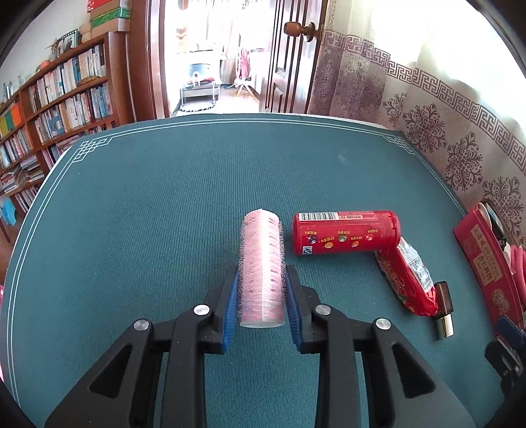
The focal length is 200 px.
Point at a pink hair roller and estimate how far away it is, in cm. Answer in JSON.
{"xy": [262, 260], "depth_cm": 10.8}
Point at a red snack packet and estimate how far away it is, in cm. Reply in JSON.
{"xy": [400, 263], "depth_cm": 14.2}
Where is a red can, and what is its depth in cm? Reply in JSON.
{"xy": [342, 230], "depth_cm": 14.3}
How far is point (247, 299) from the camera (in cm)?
9.9
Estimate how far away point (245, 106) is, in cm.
271.5
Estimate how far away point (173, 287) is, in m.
0.136
